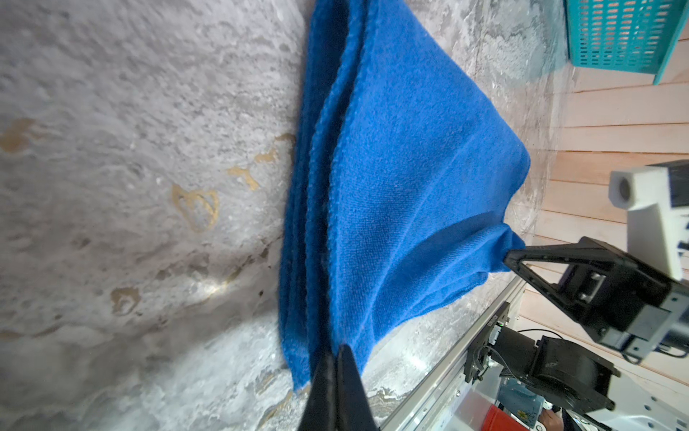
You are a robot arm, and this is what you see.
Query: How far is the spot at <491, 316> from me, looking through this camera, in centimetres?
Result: About 44.1 centimetres.
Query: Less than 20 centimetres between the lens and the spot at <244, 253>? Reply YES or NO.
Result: YES.
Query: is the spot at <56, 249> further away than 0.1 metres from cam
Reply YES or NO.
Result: NO.
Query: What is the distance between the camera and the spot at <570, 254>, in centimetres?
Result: Roughly 22.8 centimetres from the viewpoint.
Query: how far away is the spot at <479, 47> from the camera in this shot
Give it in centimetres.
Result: The camera is 18.6 centimetres from the spot at <479, 47>.
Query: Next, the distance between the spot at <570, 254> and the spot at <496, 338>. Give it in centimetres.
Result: 27.2 centimetres or so.
